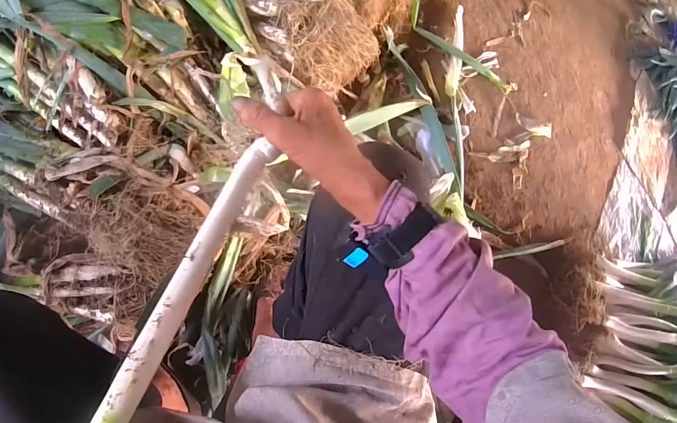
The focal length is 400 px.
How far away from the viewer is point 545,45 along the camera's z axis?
114.2 cm

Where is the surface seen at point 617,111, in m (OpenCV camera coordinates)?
(1.100, -0.385, 1.221)

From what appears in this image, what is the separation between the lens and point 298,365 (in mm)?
404

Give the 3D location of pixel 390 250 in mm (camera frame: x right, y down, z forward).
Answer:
(43, 32, 326)

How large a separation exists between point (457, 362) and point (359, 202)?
167mm

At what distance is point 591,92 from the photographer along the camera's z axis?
1163 millimetres

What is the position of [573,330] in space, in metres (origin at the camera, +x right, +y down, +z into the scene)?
(0.536, 0.257, 0.746)

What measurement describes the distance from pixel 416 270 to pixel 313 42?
1.525 ft

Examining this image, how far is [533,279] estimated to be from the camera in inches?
33.21

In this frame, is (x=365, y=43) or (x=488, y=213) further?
(x=488, y=213)

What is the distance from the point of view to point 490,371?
28.7cm

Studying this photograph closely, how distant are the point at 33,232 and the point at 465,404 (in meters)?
0.686

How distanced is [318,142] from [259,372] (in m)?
0.283

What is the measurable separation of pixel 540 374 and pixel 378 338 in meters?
0.182

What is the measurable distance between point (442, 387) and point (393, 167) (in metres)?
0.231

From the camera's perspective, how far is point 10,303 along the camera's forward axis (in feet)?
1.005

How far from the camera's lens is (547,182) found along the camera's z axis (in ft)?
3.191

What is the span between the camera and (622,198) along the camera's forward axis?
1.066 meters

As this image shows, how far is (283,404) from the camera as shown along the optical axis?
0.354 m
